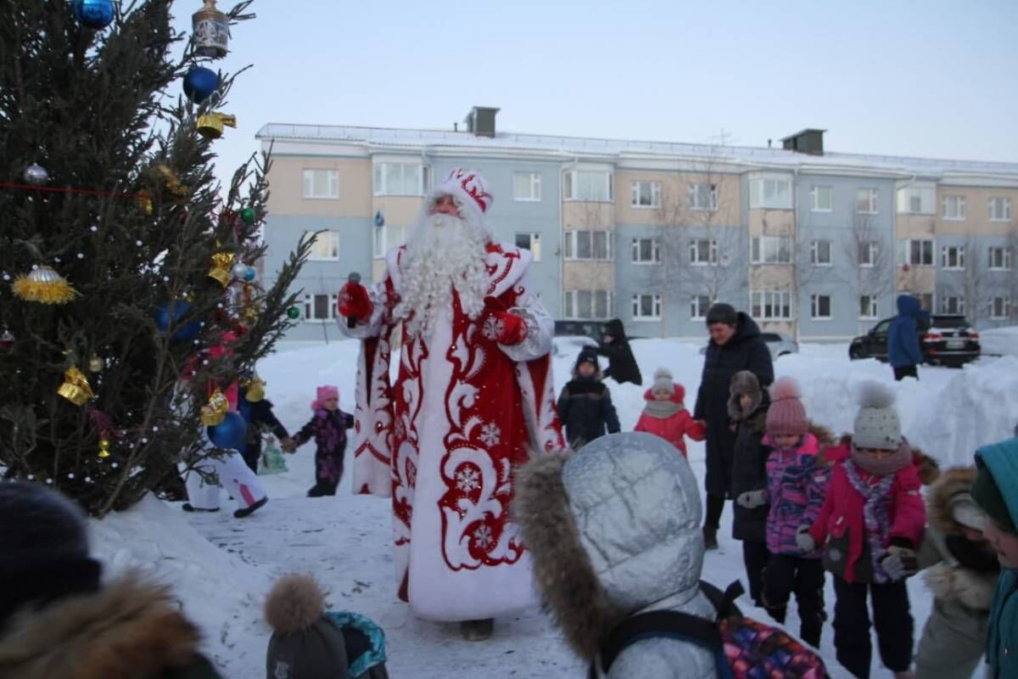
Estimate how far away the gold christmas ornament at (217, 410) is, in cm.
465.2
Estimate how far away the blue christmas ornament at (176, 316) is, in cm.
448.8
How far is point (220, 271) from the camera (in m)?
4.63
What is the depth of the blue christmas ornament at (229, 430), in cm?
474.6
